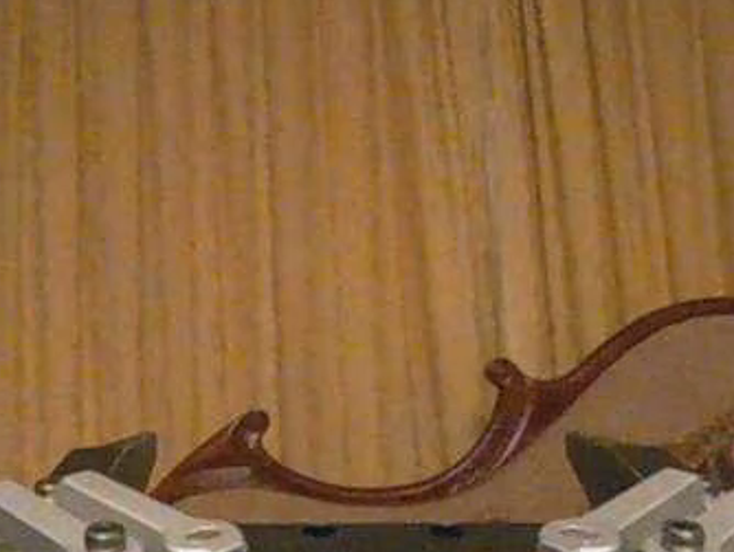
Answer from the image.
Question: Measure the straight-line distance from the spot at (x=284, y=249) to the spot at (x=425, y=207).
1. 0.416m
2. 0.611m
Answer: 1.

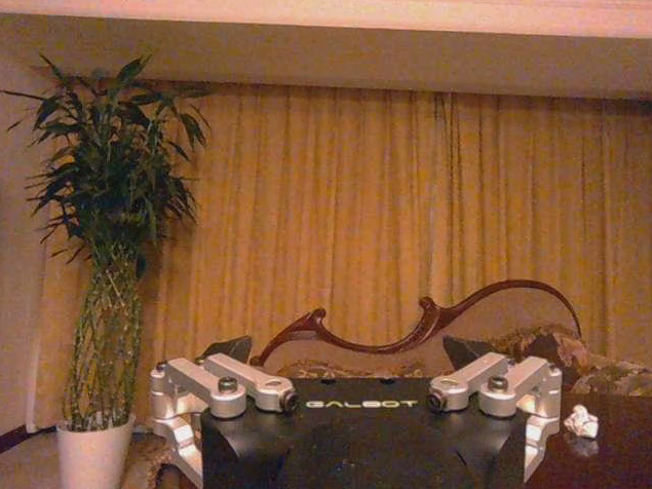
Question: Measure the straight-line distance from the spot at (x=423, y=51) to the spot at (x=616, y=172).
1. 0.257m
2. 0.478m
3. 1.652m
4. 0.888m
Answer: 3.

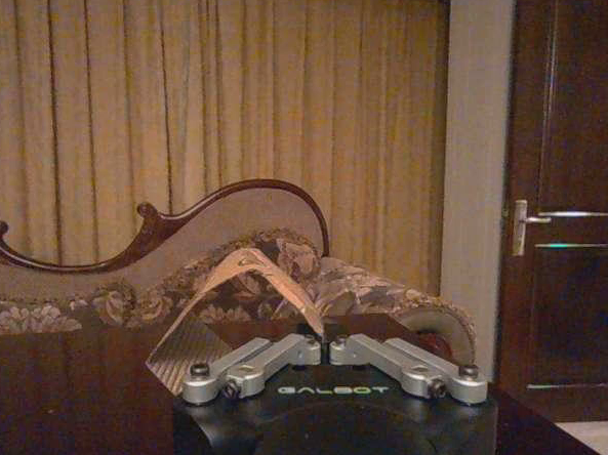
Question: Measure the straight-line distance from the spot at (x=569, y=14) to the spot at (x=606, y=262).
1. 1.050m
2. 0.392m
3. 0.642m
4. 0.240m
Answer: 1.

